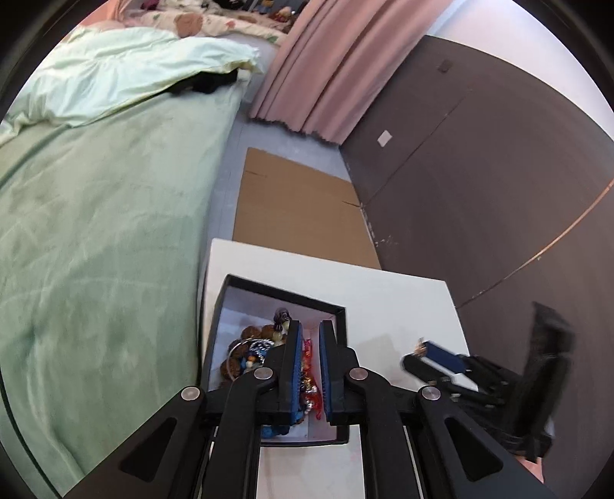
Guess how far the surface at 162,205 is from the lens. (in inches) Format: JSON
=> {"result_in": 9.1}
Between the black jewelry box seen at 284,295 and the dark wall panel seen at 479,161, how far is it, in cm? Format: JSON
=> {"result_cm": 94.1}
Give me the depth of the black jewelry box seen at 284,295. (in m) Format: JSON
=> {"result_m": 0.188}
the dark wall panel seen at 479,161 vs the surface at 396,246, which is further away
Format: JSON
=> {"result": "surface at 396,246"}
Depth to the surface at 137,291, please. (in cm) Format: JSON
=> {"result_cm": 17.5}
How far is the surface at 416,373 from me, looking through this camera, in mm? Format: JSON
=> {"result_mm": 191}
